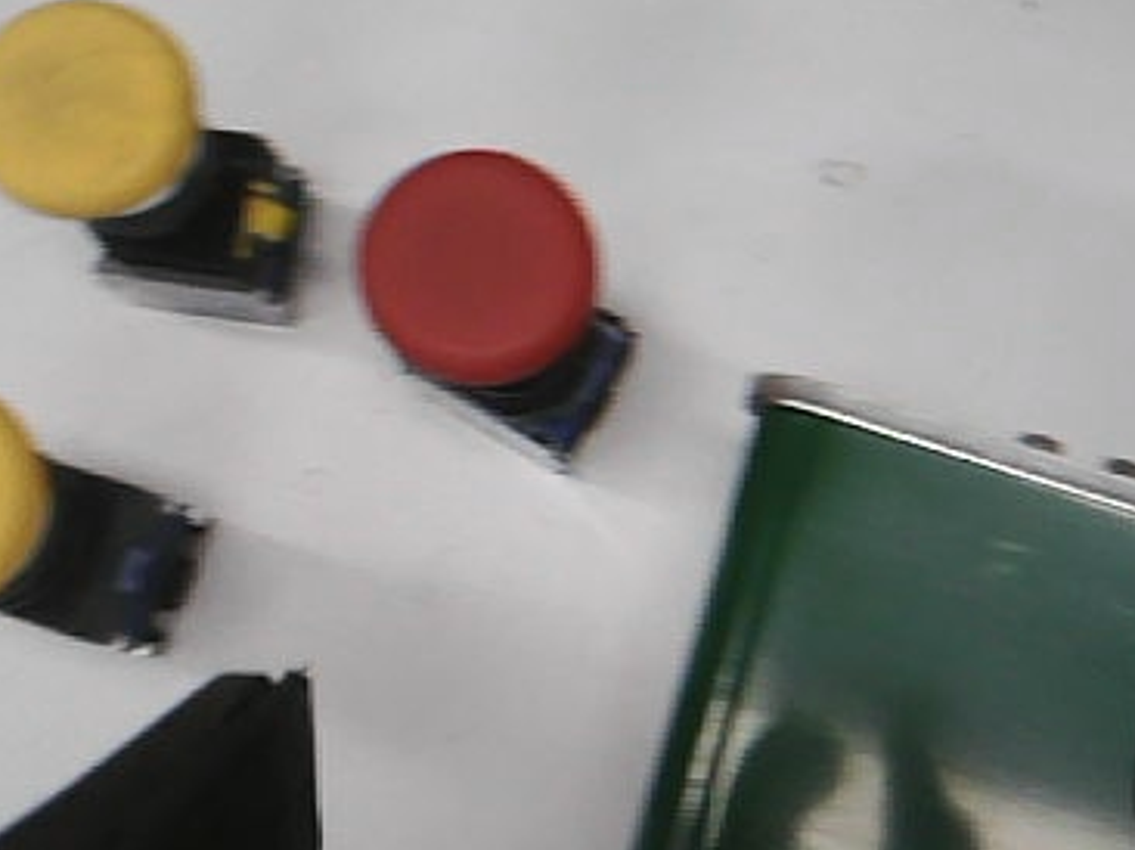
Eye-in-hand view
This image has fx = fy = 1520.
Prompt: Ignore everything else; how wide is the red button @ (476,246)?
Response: About 3.9 centimeters.

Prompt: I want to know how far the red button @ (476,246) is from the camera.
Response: About 23.9 centimeters.

